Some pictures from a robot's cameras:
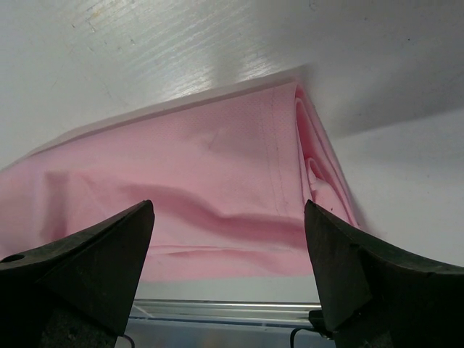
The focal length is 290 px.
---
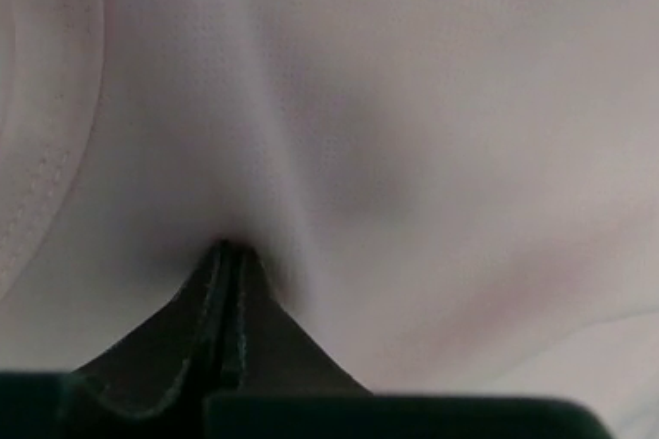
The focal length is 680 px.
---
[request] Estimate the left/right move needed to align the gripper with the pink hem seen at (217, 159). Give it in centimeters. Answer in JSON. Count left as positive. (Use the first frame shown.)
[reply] {"left_cm": 0.9}
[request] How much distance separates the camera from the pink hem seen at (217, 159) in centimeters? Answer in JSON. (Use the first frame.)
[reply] {"answer_cm": 19.6}
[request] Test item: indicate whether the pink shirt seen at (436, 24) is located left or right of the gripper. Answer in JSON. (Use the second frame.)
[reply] {"answer": "right"}
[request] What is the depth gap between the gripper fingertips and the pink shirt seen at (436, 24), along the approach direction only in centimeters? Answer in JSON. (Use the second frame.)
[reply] {"answer_cm": 2.8}
